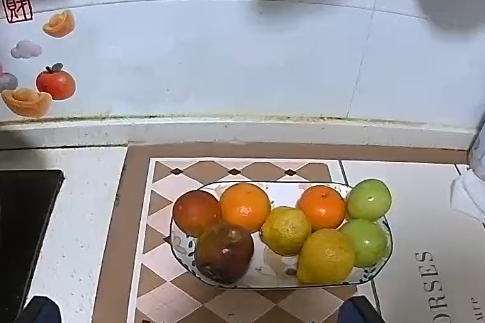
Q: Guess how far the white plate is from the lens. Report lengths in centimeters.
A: 44.4 cm
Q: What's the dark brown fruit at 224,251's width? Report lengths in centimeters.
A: 6.0 cm
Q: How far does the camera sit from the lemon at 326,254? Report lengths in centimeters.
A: 38.7 cm
